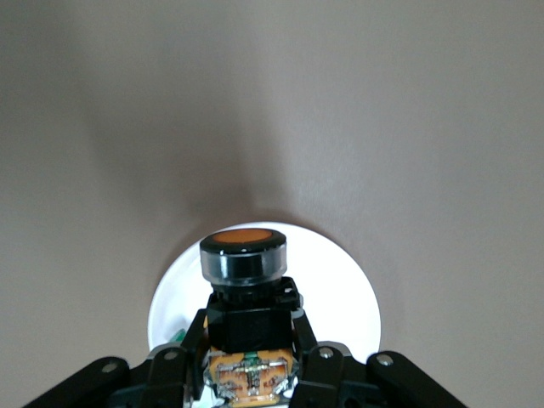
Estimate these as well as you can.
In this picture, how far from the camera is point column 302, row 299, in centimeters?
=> About 15.2 centimeters
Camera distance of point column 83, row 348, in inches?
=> About 10.9 inches
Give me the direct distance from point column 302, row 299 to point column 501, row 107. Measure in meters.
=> About 0.232 meters
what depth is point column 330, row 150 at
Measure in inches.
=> About 10.2 inches
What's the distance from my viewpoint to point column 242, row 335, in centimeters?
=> About 13.0 centimeters
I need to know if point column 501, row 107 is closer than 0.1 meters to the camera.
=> Nope
